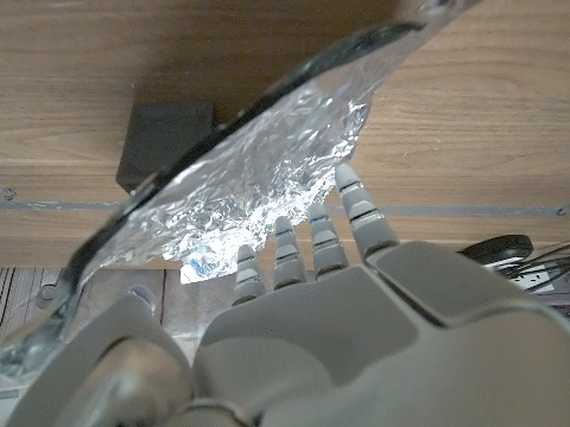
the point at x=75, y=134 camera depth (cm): 18
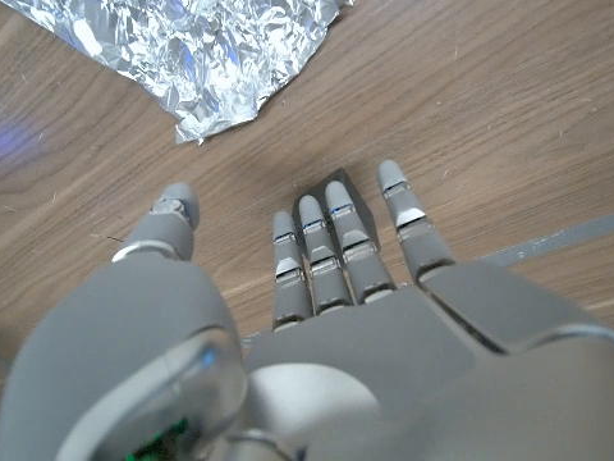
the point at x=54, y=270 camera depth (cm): 33
